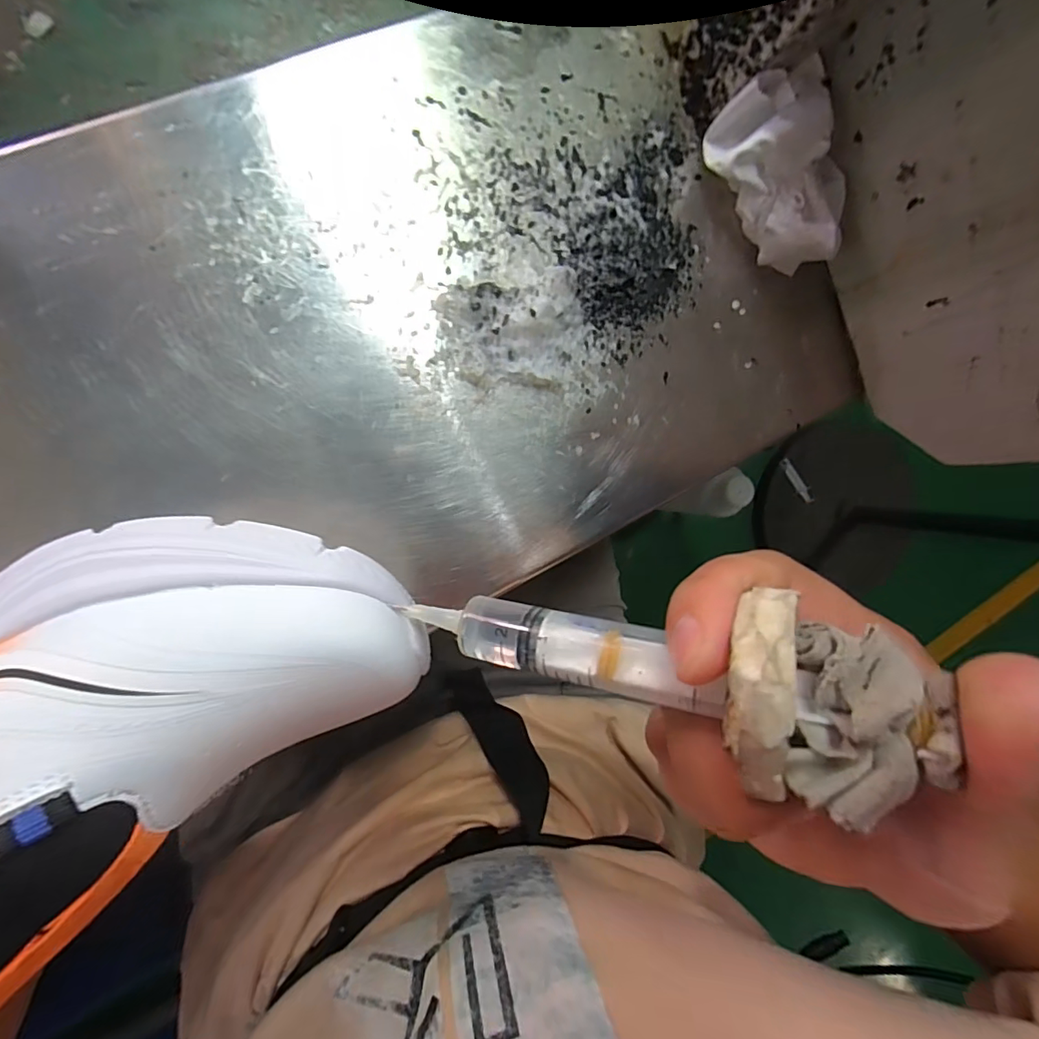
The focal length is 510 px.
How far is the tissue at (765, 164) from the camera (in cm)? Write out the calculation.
Edge pixels: (750, 80), (793, 274)
True span: about 8.9 cm
Span in pixels = sqrt((793 - 750)^2 + (274 - 80)^2) = 199 px
Distance from the camera = focal length * true span / span in pixels = 510 * 8.9 / 199 = 22.8 cm
